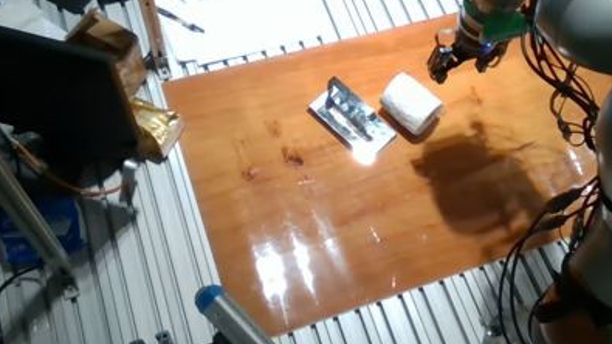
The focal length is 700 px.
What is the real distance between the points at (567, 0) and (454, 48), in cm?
40.0
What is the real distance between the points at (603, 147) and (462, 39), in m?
0.498
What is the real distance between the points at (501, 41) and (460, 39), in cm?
10.1
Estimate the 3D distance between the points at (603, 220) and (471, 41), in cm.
43.6
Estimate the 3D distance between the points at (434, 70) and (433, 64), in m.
0.013
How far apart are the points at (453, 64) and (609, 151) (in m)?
0.550
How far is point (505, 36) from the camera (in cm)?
126.5
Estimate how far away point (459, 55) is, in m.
1.258
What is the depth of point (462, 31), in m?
1.206
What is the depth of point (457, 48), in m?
1.240
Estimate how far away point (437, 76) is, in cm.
131.2
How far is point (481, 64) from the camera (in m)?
1.347
